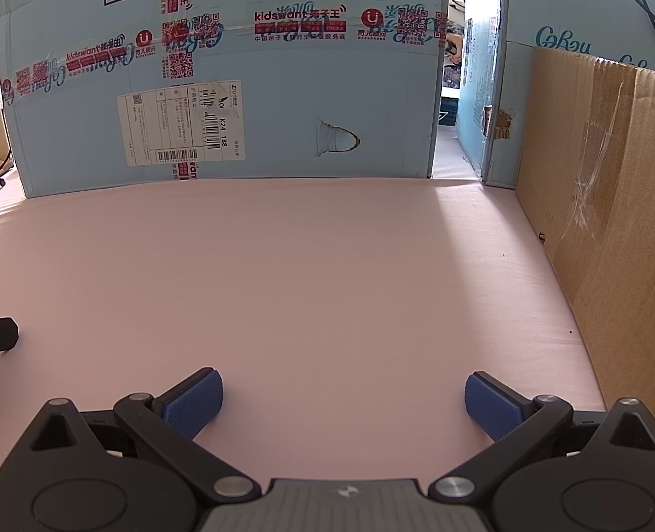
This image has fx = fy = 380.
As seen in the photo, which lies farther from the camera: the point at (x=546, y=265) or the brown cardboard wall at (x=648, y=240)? point at (x=546, y=265)
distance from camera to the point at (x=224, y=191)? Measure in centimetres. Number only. 31.7
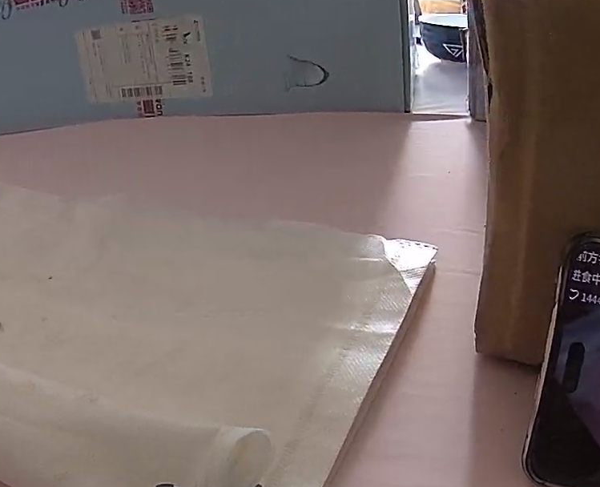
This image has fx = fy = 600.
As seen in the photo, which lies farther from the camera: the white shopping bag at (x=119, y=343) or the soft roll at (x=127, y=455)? white shopping bag
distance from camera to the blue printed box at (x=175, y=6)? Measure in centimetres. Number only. 48.5
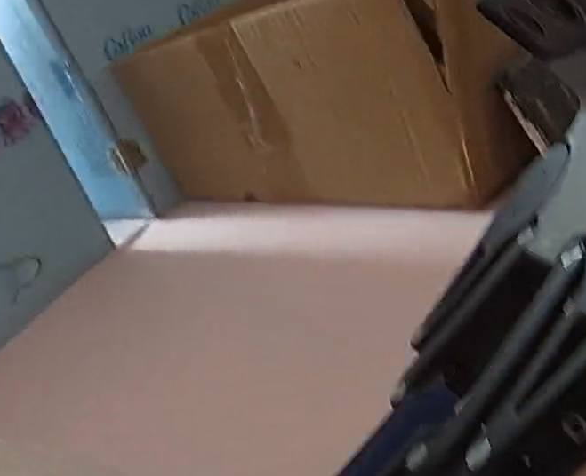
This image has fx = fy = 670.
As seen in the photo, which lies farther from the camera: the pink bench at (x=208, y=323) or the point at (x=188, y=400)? pink bench at (x=208, y=323)
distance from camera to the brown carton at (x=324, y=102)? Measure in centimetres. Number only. 39.8
